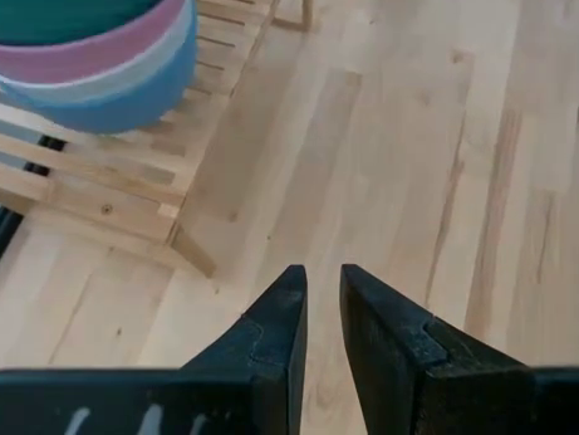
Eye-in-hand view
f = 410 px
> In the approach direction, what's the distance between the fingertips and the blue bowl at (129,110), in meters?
0.184 m ahead.
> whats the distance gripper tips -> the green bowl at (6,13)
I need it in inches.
My estimate: 8.3 in.
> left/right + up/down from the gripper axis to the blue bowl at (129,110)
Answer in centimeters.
You'd move 11.8 cm left and 2.7 cm up.
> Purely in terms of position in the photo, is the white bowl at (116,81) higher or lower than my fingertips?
In the photo, the white bowl at (116,81) appears higher than the fingertips.
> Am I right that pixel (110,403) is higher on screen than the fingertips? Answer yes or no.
No.
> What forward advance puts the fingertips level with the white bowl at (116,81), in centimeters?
Close to 15.8 cm.
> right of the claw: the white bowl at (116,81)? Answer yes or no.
No
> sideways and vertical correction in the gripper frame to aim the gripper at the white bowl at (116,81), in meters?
It's 0.114 m left and 0.047 m up.
